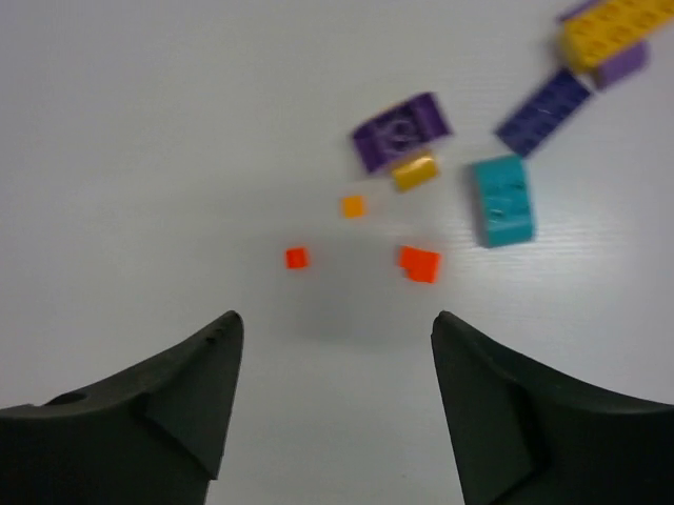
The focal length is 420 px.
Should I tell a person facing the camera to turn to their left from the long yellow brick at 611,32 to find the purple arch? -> no
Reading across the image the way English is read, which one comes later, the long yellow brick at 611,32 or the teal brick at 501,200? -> the long yellow brick
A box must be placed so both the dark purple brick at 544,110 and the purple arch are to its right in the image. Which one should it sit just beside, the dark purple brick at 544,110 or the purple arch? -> the purple arch
